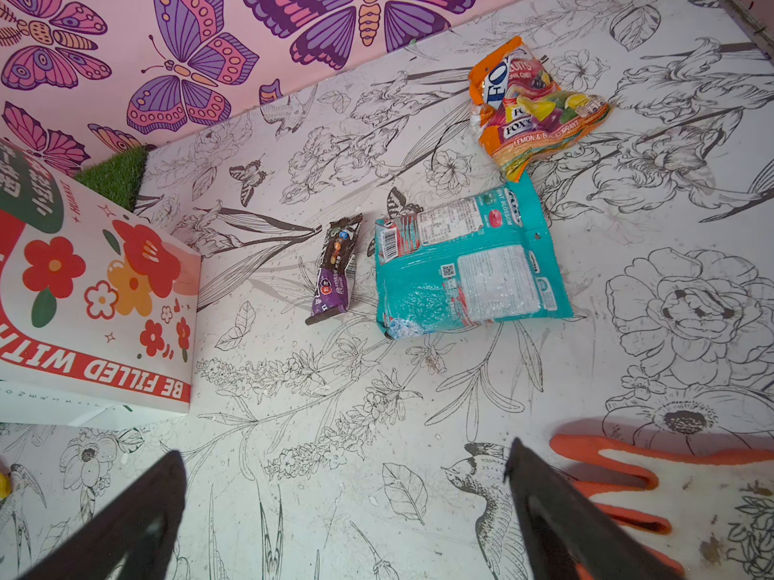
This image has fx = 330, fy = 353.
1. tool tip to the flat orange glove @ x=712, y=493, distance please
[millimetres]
255
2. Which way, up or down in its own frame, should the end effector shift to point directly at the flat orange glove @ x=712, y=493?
down
